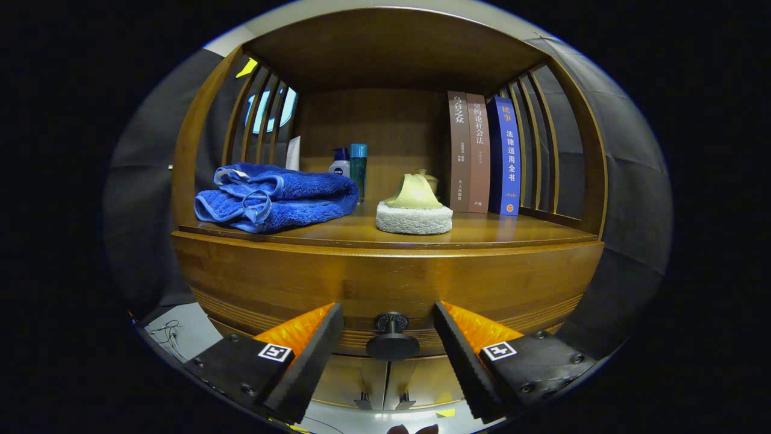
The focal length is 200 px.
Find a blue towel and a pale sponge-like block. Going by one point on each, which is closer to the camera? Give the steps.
Blue towel: at (268, 199), depth ≈ 13.2 cm
Pale sponge-like block: at (400, 220), depth ≈ 16.4 cm
Comparison: 13.2 < 16.4
Closer to the camera: blue towel
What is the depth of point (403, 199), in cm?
17.1
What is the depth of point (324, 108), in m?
0.418
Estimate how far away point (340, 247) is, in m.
0.140
